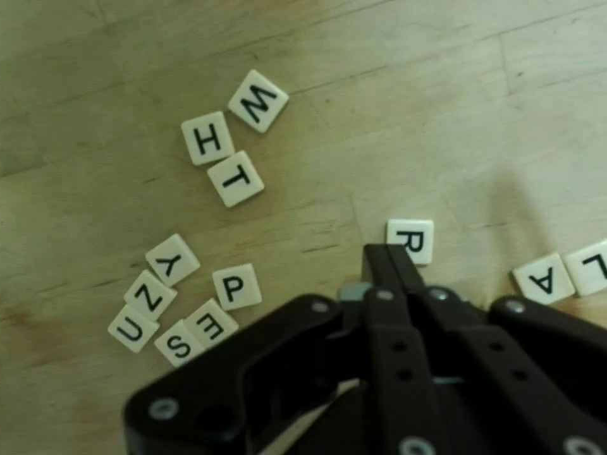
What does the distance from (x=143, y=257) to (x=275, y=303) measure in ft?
0.21

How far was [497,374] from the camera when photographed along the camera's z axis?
0.291 ft

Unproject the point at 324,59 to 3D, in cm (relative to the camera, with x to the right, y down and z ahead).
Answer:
(0.8, -6.7, 18.6)

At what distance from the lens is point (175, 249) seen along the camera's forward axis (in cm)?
20.5

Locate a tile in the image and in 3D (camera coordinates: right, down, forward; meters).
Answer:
(544, 279), at (0.098, 0.021, 0.191)

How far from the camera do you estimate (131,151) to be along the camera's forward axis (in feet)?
0.67

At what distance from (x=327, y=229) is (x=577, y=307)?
4.26 inches

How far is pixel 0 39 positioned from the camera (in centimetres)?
19.9

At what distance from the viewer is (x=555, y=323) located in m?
0.11

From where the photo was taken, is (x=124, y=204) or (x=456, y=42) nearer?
(x=456, y=42)

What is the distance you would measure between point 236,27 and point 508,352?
157 mm

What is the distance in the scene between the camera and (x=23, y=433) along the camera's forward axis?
0.24 meters

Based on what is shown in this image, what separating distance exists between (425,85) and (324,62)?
0.04 m

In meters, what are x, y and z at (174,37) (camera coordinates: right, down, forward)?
(-0.053, -0.078, 0.191)

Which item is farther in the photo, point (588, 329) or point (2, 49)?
point (2, 49)

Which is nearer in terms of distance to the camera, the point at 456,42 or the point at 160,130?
the point at 456,42

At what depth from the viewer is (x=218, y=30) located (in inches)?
7.41

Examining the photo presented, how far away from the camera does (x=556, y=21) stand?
0.570 feet
